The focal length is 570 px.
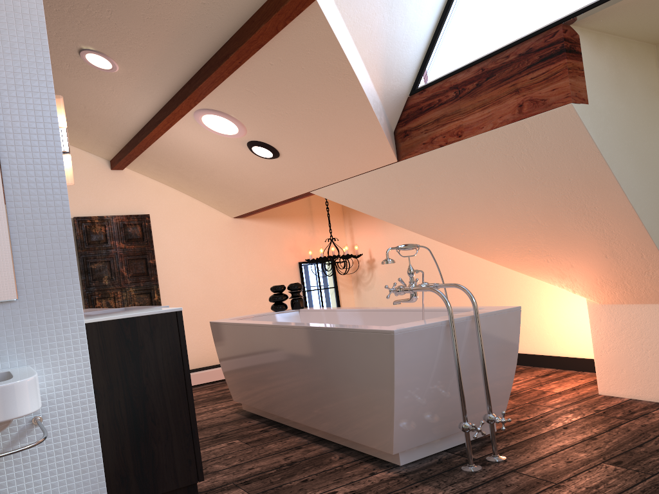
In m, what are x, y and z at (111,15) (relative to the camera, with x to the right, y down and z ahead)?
(-1.11, -1.30, 2.91)

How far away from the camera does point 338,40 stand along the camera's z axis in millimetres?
2656

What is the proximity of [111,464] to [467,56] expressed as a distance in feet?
8.58

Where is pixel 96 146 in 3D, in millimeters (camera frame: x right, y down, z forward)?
(-1980, -1046, 4852)

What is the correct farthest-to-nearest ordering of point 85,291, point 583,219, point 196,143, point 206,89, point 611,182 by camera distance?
point 85,291
point 196,143
point 206,89
point 583,219
point 611,182

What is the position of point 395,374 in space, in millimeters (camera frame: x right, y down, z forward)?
(275, 435, 2379)

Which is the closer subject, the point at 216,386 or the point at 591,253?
the point at 591,253

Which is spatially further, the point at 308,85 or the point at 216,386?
the point at 216,386

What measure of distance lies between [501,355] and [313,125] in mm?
1749

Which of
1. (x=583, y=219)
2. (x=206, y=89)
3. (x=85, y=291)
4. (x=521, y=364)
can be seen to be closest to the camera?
(x=583, y=219)

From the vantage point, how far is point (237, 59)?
2.90 meters

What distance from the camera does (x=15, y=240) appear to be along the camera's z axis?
5.30 ft

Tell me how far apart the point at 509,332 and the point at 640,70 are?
1499 mm

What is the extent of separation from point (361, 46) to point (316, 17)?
477 mm

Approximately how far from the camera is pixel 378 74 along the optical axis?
3.16 meters

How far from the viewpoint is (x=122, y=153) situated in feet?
15.6

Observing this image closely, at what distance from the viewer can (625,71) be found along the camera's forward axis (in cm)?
281

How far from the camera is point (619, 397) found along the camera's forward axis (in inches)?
132

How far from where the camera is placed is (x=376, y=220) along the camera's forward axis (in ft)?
19.5

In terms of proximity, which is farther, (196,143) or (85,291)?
(85,291)

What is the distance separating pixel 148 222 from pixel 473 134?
3.27m

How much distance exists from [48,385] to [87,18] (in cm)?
217

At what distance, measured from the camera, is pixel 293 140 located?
3740 millimetres
